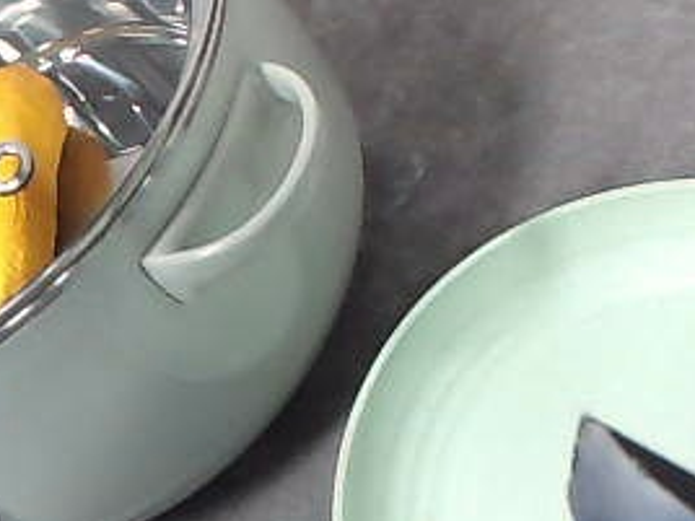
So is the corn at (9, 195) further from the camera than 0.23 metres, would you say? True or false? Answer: true
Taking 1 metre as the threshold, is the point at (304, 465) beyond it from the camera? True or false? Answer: false
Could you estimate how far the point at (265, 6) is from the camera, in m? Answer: around 0.37 metres
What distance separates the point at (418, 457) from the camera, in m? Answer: around 0.38 metres
